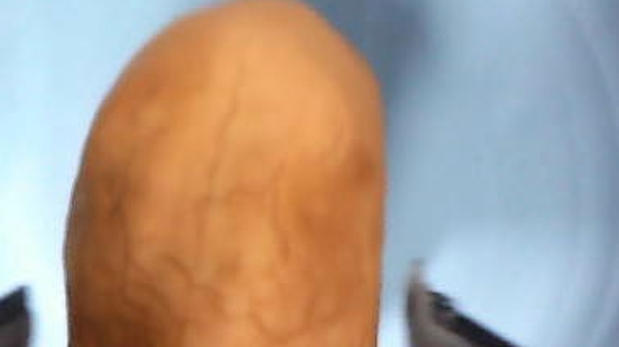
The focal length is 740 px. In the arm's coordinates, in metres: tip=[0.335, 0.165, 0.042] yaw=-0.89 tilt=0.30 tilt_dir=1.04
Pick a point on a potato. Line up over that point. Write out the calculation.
Potato: pixel (226, 331)
Going straight down, the gripper lands at: (221, 305)
Error right in the picture ~ 0.004 m
Error up in the picture ~ 0.005 m (measured parallel to the ground, though from here the point appears below the landing spot)
Picture right, in the arm's axes = (cos(yaw), sin(yaw)) = (cos(-0.89), sin(-0.89)) = (0.629, -0.777)
Picture up, in the arm's axes = (-sin(yaw), cos(yaw)) = (0.777, 0.629)
Move = error right * picture right + error up * picture up = 0.004 * (0.629, -0.777) + 0.005 * (0.777, 0.629) = (0.006, 0.000) m
Goal = tip + move = (0.335, 0.165) + (0.006, 0.000) = (0.341, 0.165) m
Length of the move = sqrt(0.006**2 + 0.000**2) = 0.006 m
Already lined up (within 0.02 m)? 0.006 < 0.02, so yes
